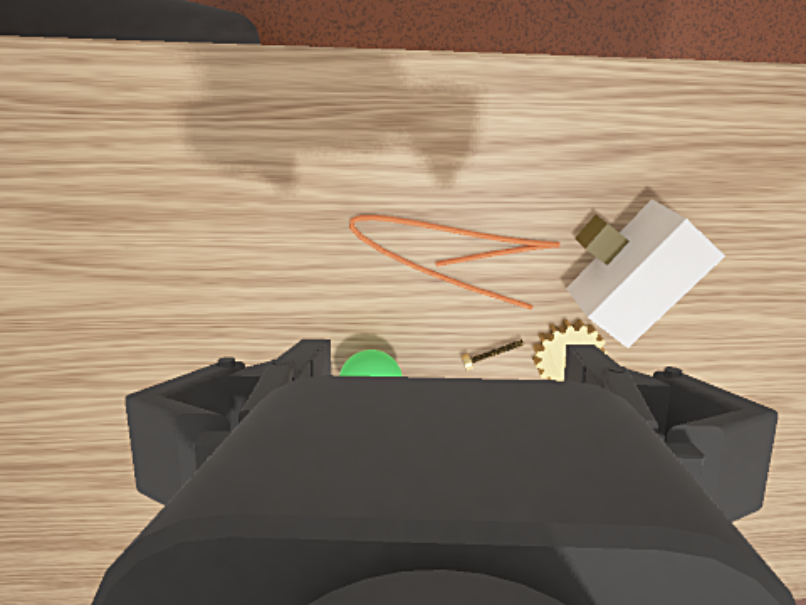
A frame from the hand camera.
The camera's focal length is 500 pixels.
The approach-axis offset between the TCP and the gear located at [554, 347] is 17.4 cm.
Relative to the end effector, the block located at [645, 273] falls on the right.
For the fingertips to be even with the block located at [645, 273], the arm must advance 13.1 cm.
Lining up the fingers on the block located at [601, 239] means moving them 9.3 cm right and 3.2 cm up.
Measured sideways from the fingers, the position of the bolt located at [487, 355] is 2.8 cm right.
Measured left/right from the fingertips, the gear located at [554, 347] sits 7.4 cm right.
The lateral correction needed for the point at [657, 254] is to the right.
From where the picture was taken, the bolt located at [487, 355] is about 35.0 cm away.
